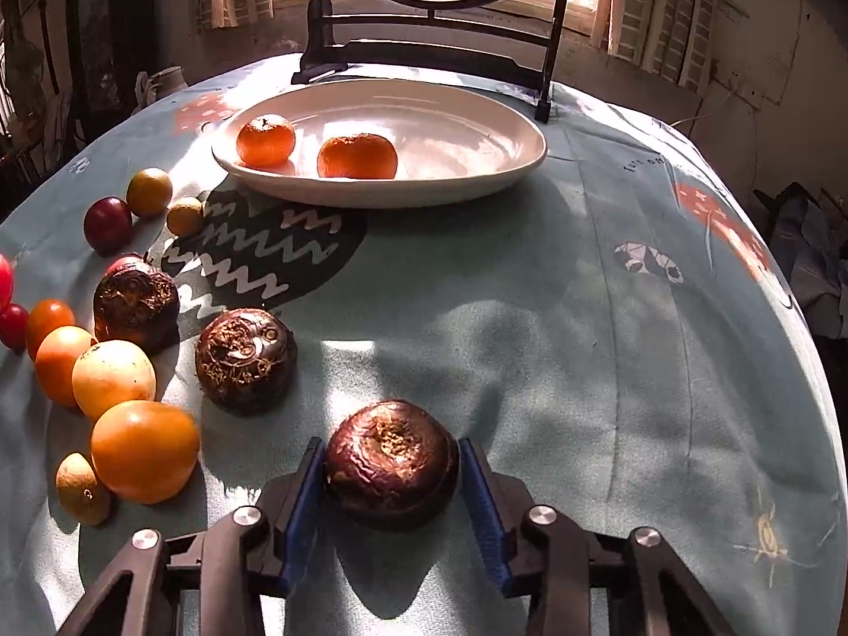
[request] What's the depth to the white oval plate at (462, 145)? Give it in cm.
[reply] 26.3 centimeters.
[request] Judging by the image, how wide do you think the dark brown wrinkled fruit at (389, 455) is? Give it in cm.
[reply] Close to 4.2 centimeters.
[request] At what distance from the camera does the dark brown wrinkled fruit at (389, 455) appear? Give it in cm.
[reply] It's 10.6 centimeters away.
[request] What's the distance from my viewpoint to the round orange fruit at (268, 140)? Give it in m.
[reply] 0.206 meters or so.
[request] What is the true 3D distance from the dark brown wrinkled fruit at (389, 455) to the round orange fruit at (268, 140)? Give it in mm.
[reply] It comes to 220 millimeters.
